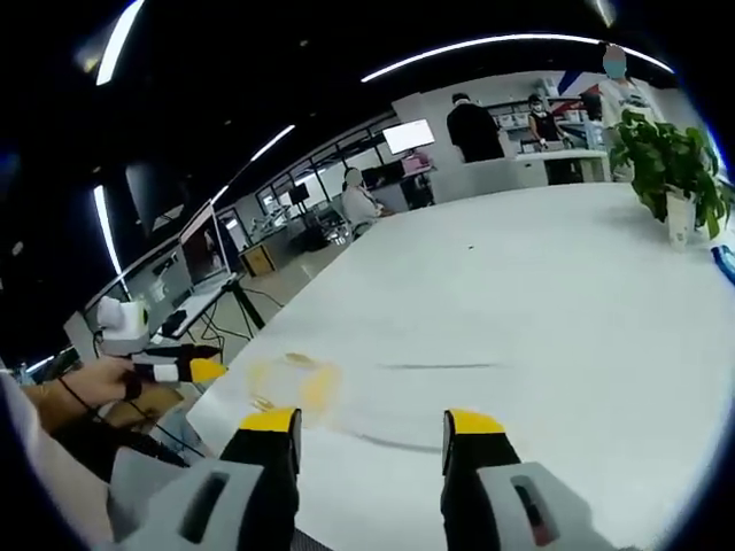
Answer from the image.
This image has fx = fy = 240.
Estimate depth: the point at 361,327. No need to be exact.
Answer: About 0.4 m.
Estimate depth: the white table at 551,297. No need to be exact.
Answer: About 0.3 m.
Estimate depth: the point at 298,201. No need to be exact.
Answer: About 3.9 m.
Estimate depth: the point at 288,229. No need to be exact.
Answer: About 4.5 m.
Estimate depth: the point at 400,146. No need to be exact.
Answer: About 2.4 m.
